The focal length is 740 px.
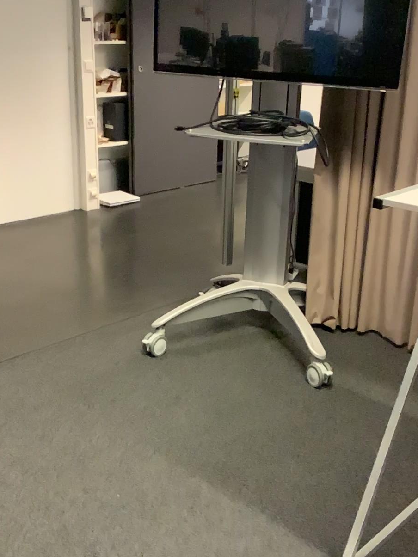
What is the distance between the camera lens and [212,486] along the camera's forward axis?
8.09 feet

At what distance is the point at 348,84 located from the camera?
3.03 m

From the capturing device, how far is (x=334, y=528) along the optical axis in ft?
7.49

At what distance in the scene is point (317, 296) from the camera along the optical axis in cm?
372

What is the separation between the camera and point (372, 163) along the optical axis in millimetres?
3429

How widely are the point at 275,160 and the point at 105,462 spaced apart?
5.16ft

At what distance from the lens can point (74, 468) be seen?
2.53m

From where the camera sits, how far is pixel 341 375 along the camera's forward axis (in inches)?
129

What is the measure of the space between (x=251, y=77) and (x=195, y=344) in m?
1.25

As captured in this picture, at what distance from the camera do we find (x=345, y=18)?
2963 millimetres

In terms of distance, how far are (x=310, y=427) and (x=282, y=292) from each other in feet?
2.67

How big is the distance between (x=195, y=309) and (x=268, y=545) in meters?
1.50

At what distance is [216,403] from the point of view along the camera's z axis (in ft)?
9.83

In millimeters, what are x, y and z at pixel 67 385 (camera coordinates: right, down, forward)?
(-592, 450, 3088)

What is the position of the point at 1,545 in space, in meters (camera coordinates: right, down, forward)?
(-0.61, 0.78, 2.16)

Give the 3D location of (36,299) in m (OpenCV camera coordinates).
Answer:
(-0.94, 0.11, 3.99)
